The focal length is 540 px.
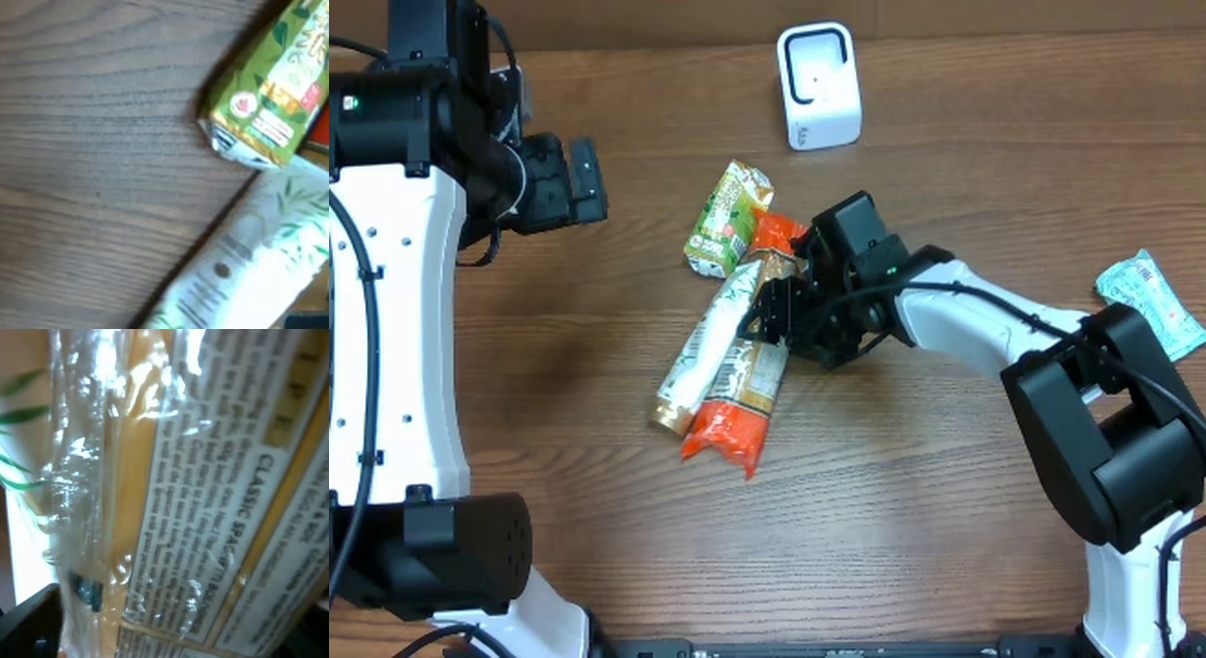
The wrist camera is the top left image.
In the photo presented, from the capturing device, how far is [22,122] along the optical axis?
0.330m

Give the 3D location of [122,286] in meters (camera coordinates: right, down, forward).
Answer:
(-0.028, 0.080, 0.352)

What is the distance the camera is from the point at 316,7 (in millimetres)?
329

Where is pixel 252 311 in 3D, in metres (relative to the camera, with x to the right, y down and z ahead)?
(0.051, 0.087, 0.325)

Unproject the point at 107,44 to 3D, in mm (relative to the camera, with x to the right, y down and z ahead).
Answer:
(-36, -74, 340)

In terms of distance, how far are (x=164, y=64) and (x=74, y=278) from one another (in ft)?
0.483

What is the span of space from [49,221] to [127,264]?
0.193 ft

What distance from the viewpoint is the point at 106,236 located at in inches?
13.68

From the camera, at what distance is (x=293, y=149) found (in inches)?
13.17

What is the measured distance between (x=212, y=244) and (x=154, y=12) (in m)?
0.149

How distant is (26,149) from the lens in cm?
33.1

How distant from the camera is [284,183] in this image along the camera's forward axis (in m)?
0.347

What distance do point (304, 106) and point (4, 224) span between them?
19.2cm

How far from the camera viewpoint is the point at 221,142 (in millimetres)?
340

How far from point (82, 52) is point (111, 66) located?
0.019 meters

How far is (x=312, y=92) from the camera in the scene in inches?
13.01

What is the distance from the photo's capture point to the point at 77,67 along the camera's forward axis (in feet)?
1.104

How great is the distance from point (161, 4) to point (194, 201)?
12.5 centimetres
